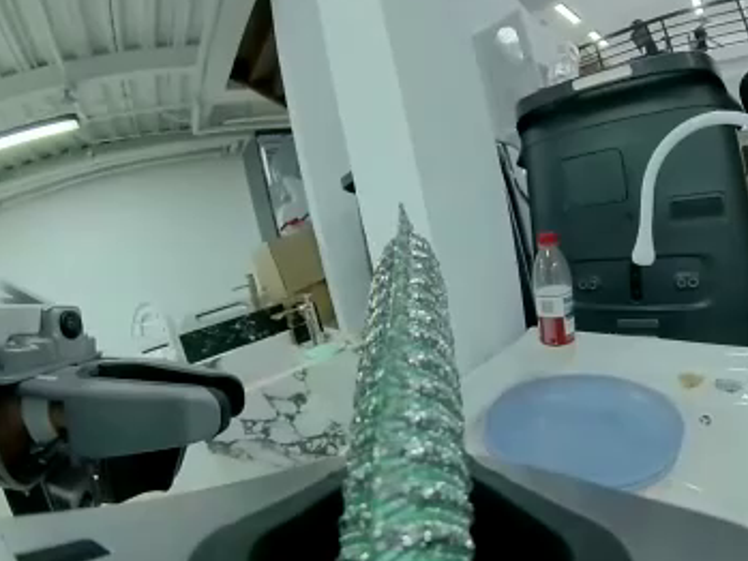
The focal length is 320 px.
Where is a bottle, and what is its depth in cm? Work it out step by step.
Location: (551, 283)
Edges: (548, 231), (557, 345)
Size in the image = √((557 − 548)² + (345 − 231)²) = 114 px
Physical size ≈ 19.2 cm
Depth = focal length × physical size ÷ size in the image = 320 × 19.2 ÷ 114 = 53.9 cm
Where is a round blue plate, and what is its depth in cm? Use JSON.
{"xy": [609, 431], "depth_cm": 36.9}
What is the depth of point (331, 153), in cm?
139.1
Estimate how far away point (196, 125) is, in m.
2.650
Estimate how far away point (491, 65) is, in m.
1.702
